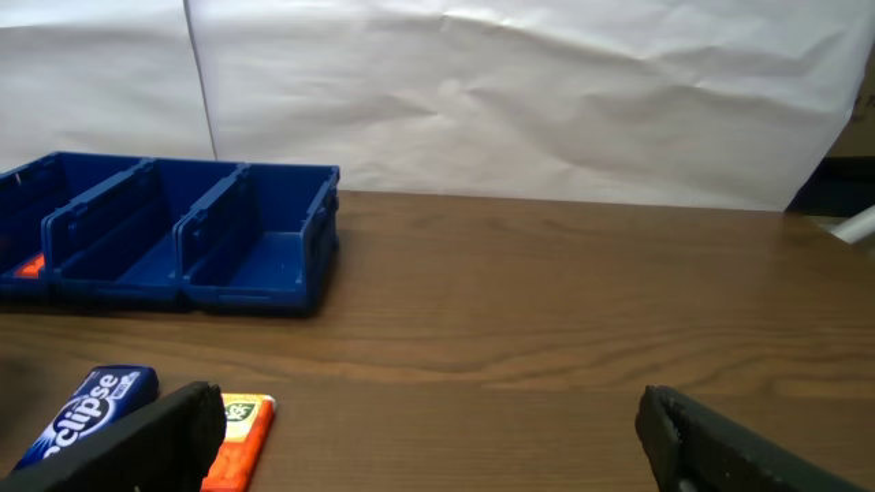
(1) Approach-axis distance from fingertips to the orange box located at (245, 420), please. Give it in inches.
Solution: Approx. 4.4in.
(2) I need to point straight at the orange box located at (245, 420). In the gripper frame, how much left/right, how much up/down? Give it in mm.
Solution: Go 117mm to the left and 143mm down.
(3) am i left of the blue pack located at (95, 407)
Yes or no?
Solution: No.
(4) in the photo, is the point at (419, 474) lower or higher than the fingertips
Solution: In the photo, the point at (419, 474) appears lower than the fingertips.
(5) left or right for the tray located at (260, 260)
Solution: Left, that's it.
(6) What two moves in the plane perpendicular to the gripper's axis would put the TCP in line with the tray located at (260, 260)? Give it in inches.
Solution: Shift 7.1in to the left and 5.8in down.
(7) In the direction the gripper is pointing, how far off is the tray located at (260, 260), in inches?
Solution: Around 12.2in to go.
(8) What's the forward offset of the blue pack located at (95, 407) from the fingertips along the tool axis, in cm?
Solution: 10.7cm more.
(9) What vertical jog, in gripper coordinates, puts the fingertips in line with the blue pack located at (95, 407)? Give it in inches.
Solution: It's 5.1in down.
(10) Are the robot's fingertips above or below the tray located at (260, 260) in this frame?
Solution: The robot's fingertips appear below the tray located at (260, 260) in the frame.
